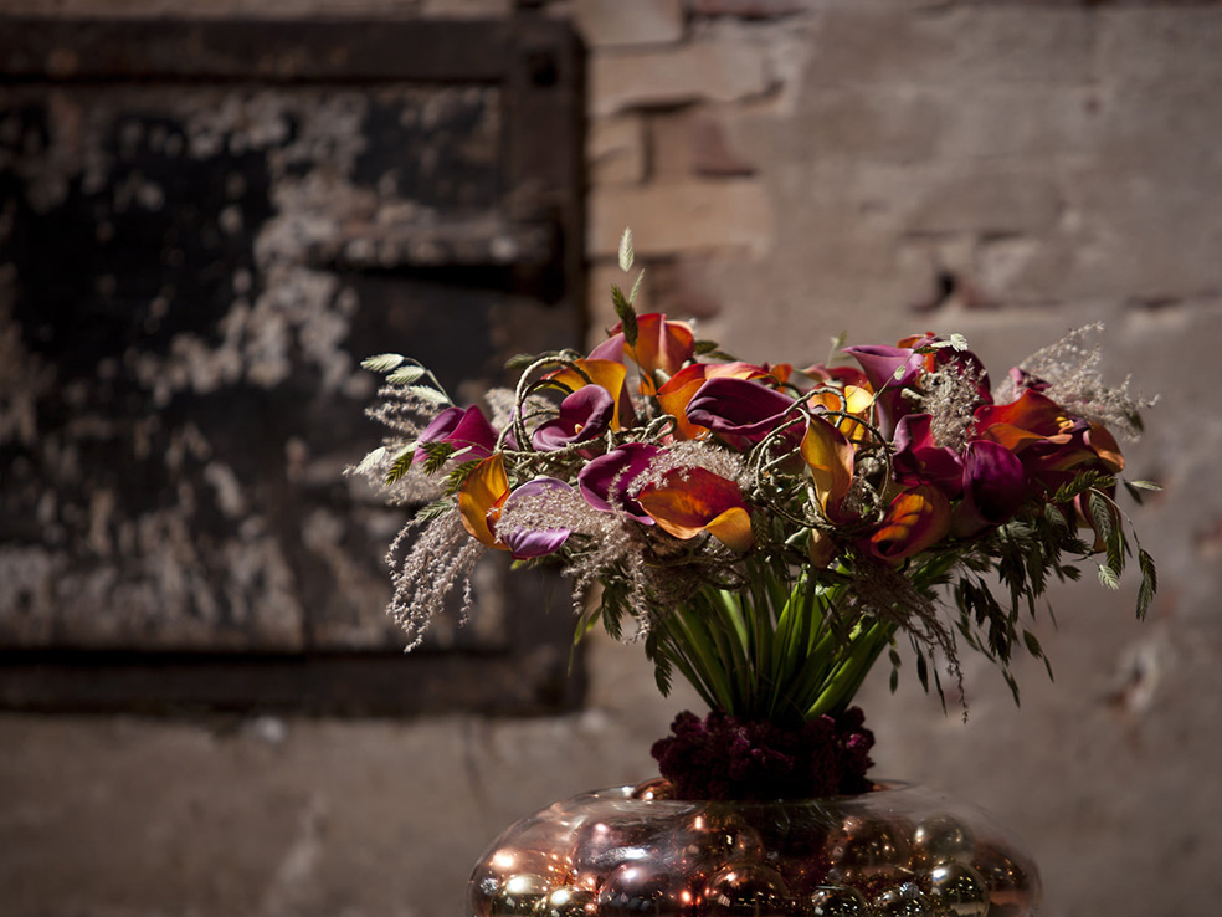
**Question:** How far does the glass bowl vase seen at (754, 907) sit from the brick seen at (682, 216)?
[a] 0.55 metres
[b] 1.01 metres
**Answer:** b

**Question:** Tell me the distance from the viewpoint to the brick seen at (682, 216).
[a] 0.30 metres
[b] 2.03 metres
[c] 0.57 metres
[d] 1.08 metres
**Answer:** b

**Question:** Along the viewing direction, how far away is the flower bouquet?
[a] 5.60 metres
[b] 2.67 metres
[c] 1.27 metres
**Answer:** c

**Question:** Which of these is closer to the viewer: the glass bowl vase seen at (754, 907) or the dark metal panel seen at (234, 47)?
[a] the glass bowl vase
[b] the dark metal panel
**Answer:** a

